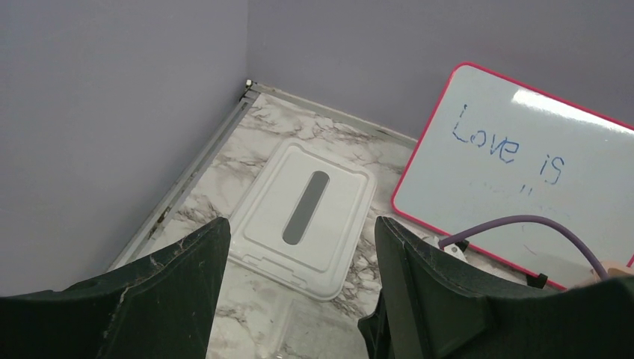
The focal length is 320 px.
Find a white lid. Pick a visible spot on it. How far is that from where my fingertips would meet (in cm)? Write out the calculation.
Where the fingertips would meet: pixel (304, 224), depth ≈ 14.9 cm
White lid: pixel (297, 217), depth ≈ 57.1 cm
Ahead = object depth - fingertip depth = 57.1 - 14.9 = 42.2 cm
Right of the fingertips ≈ -3.1 cm
Down from the fingertips ≈ 4.1 cm
Total distance = √(ahead² + right² + down²) = √(42.2² + (-3.1)² + 4.1²) = 42.5 cm
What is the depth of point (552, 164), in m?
0.560
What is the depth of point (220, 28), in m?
0.580
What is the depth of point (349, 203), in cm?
61.1
